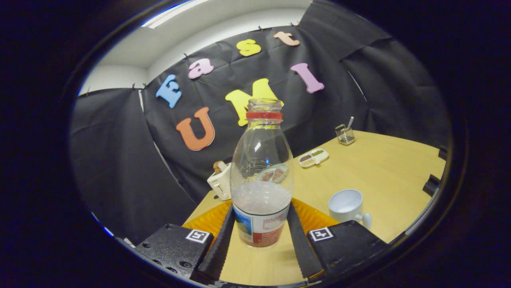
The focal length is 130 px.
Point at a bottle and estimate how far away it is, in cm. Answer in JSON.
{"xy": [261, 164], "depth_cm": 9.7}
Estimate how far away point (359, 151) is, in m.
0.486
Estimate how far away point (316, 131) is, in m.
0.830
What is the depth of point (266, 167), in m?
0.096
